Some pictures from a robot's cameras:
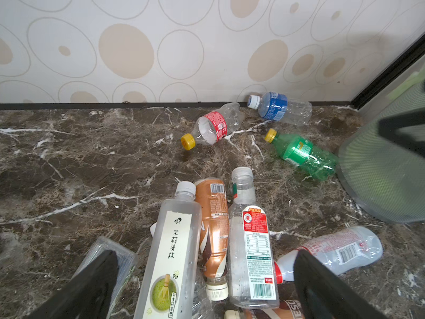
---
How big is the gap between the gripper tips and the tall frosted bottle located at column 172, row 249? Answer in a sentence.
Measured from the fingertips, the tall frosted bottle located at column 172, row 249 is 12.7 centimeters away.
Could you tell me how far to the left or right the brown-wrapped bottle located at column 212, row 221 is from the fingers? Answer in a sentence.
The left/right displacement of the brown-wrapped bottle located at column 212, row 221 relative to the tool tip is 1.4 centimeters right.
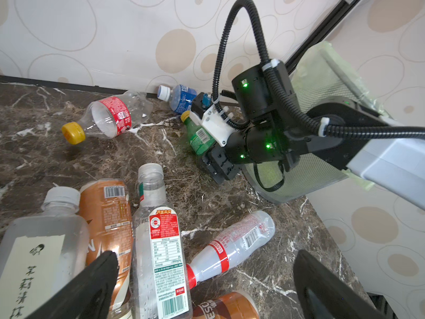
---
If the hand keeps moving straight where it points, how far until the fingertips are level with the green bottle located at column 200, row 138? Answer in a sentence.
The fingertips would come level with the green bottle located at column 200, row 138 after a forward move of 28.9 centimeters.
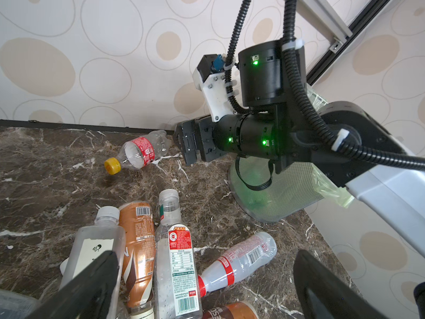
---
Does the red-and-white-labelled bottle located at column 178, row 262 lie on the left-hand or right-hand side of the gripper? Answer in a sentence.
In this image, the red-and-white-labelled bottle located at column 178, row 262 sits on the gripper's left.
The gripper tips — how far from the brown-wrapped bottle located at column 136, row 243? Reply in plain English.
Distance from the fingertips to the brown-wrapped bottle located at column 136, row 243: 21.6 centimeters.
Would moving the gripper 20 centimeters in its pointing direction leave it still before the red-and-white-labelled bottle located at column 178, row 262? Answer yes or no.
no
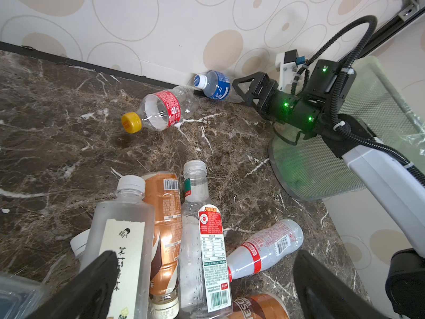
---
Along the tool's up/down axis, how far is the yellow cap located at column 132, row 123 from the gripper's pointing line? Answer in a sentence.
In the gripper's frame, the yellow cap located at column 132, row 123 sits relative to its pointing line, up or down, at 1.2 centimeters up.
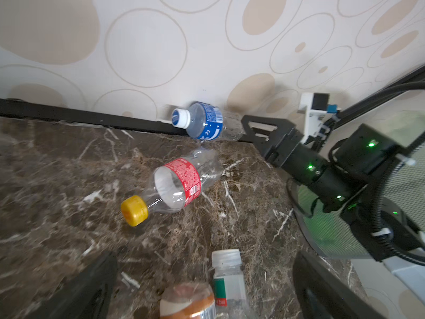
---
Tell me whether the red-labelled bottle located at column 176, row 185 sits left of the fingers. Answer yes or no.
yes
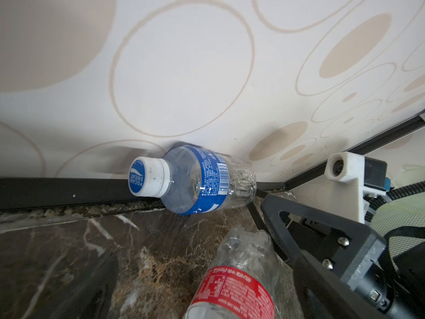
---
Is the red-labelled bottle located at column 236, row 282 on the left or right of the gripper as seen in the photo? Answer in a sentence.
To line up with the red-labelled bottle located at column 236, row 282, the gripper must shift right.
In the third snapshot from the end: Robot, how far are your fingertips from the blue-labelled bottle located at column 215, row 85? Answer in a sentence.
Distance from the claw tips to the blue-labelled bottle located at column 215, row 85 is estimated at 42.2 centimeters.
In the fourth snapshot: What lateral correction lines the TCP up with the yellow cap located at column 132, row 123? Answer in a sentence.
For the fingers to line up with the yellow cap located at column 132, row 123, the hand should shift 10.8 centimeters left.
